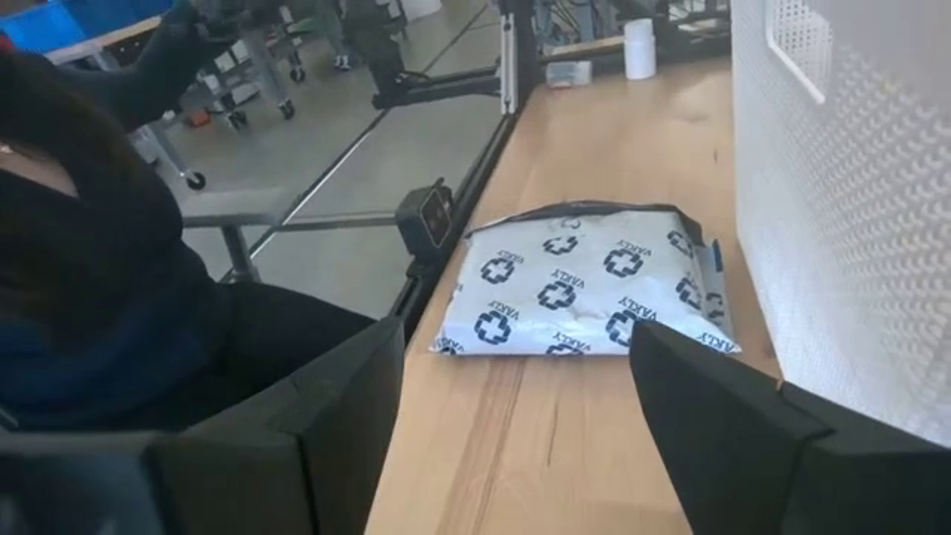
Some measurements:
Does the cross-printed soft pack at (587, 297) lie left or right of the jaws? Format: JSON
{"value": "right"}
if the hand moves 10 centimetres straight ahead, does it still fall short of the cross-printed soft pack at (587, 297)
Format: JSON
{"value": true}
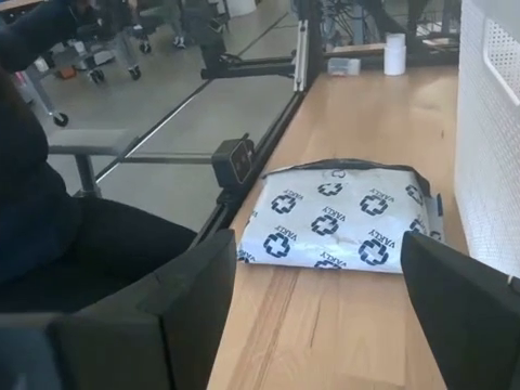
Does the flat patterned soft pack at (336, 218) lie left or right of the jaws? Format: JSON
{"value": "right"}
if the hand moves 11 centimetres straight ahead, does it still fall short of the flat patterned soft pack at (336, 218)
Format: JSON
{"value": true}
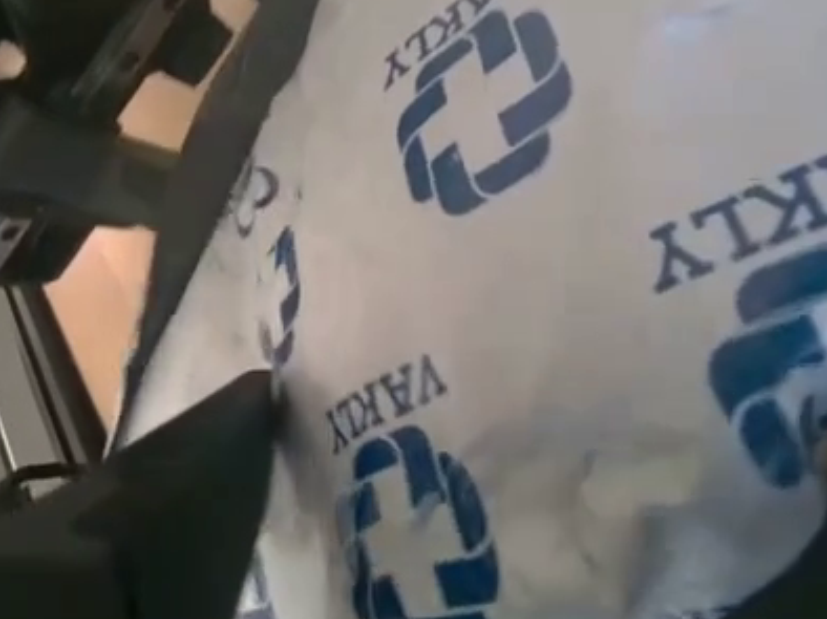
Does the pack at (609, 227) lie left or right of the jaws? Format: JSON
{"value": "right"}
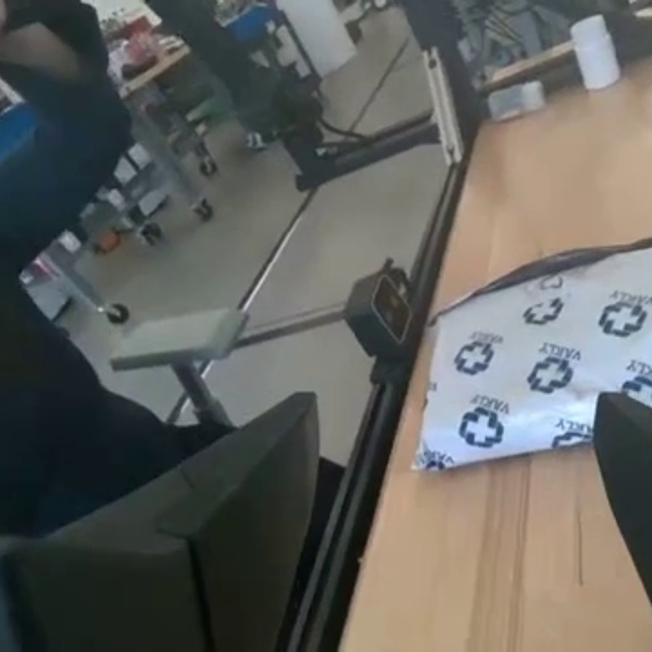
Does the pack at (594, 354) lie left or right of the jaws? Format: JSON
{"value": "right"}
